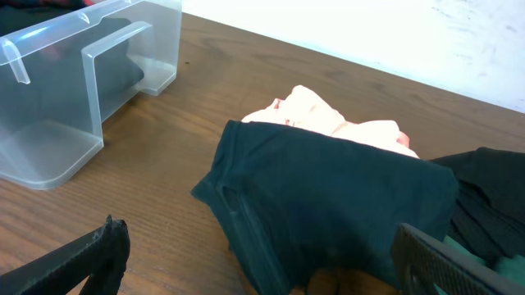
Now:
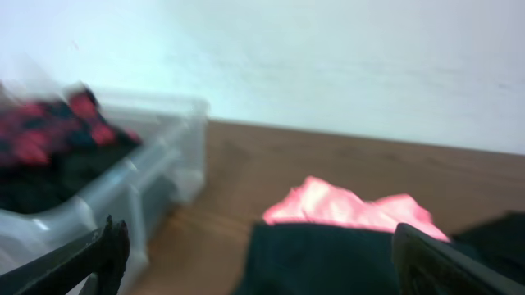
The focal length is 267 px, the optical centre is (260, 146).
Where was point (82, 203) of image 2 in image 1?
[6, 42]
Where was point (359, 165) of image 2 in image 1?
[345, 89]
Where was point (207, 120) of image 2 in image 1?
[187, 16]
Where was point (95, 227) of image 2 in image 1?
[30, 81]
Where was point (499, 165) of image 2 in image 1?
[476, 113]
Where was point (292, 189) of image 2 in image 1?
[275, 100]
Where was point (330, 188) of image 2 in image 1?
[317, 99]
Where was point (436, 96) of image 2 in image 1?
[441, 30]
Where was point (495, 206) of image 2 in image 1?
[465, 147]
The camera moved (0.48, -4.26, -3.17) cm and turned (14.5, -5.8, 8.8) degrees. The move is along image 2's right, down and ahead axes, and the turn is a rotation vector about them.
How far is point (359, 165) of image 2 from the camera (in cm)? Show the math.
In image 1: (345, 89)
Lens distortion: small
Without the rotation = (345, 89) rotated by (-14.5, 5.8, -8.8) degrees = (368, 142)
Disparity in y = 142 − 165 = -23 px
Pixels from centre = 142 − 146 = -4 px
Depth = (focal length × move down − pixels from centre × move ahead) / disparity = (267 × (-4.26) − (-4) × (-3.17)) / (-23) = (-1137.42 − 12.68) / (-23) = -1150.1 / (-23) = 50.0 cm
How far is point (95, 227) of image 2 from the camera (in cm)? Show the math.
In image 1: (30, 81)
Lens distortion: small
Without the rotation = (30, 81) rotated by (-14.5, 5.8, -8.8) degrees = (74, 182)
Disparity in y = 182 − 227 = -45 px
Pixels from centre = 182 − 146 = 36 px
Depth = (focal length × move down − pixels from centre × move ahead) / disparity = (267 × (-4.26) − 36 × (-3.17)) / (-45) = (-1137.42 − (-114.12)) / (-45) = -1023.3 / (-45) = 22.7 cm
